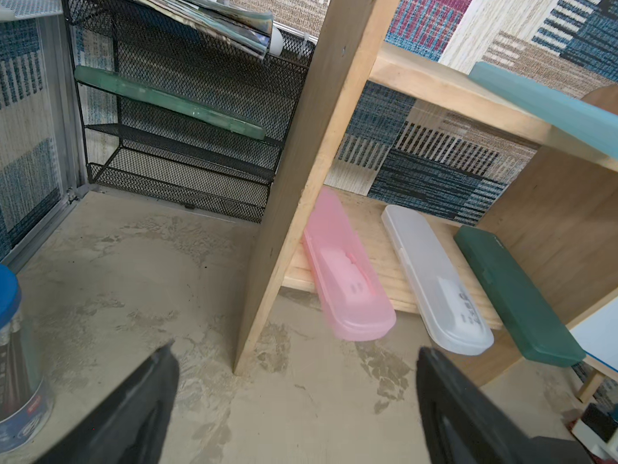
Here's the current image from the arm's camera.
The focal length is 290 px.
How far to go forward till I'm level with the opaque dark green case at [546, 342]? (in inches) Roughly is fine.
6 in
Measure the sideways offset of the opaque dark green case from the jaws. (in inches) Roughly is fine.
11 in to the right
